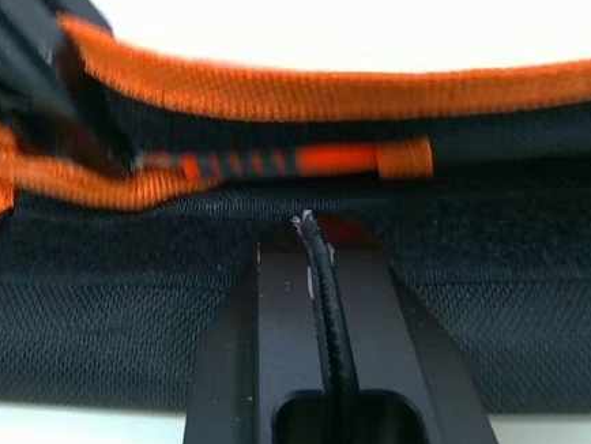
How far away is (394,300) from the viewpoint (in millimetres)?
71

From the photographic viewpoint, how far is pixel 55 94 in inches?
3.68

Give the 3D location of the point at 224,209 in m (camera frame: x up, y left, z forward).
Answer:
(0.003, 0.015, 0.107)

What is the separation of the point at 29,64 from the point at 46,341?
0.161ft

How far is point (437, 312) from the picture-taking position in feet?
0.300

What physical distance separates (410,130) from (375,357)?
1.96 inches

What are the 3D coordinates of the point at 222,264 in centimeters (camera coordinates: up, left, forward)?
(-0.8, 1.4, 9.9)

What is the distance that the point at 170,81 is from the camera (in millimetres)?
90

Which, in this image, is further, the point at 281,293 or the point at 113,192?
the point at 113,192

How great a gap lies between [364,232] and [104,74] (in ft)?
0.181

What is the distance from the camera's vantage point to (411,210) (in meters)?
0.102

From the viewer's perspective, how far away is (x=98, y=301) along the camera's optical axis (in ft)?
0.313

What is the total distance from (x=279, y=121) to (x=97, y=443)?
6.6cm

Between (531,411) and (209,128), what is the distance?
0.075 meters

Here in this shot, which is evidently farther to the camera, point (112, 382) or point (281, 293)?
point (112, 382)

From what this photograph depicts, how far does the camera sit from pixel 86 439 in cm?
9.4

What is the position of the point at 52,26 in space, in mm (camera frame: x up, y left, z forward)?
(34, 43, 89)

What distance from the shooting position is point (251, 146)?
0.339 ft

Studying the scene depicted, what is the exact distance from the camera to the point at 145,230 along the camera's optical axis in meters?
0.106

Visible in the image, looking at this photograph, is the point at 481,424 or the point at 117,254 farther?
the point at 117,254

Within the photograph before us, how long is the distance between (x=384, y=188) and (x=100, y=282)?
5.7 centimetres
